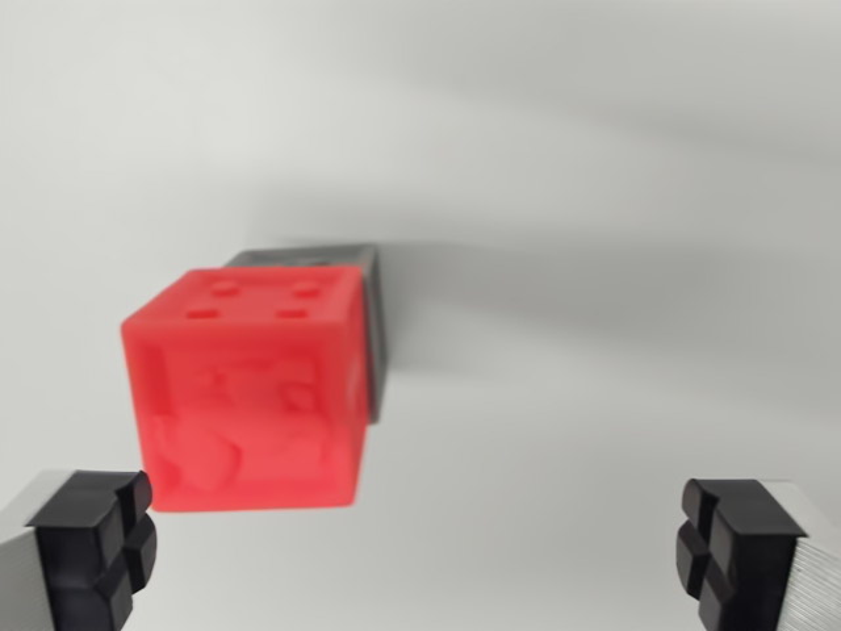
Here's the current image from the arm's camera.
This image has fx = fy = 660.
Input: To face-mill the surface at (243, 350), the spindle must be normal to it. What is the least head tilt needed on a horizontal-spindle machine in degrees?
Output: 82°
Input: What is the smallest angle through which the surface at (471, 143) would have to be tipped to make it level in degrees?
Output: 0°
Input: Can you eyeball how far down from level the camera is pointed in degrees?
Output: 74°
